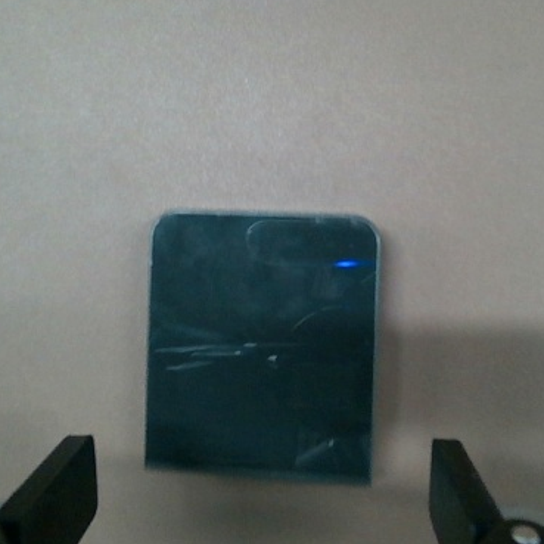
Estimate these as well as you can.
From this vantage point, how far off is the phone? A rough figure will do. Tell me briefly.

That's 7 inches.

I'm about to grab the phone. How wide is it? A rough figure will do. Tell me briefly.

It's about 3 inches across.

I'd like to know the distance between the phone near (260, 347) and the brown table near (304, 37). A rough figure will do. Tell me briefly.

Around 4 inches.

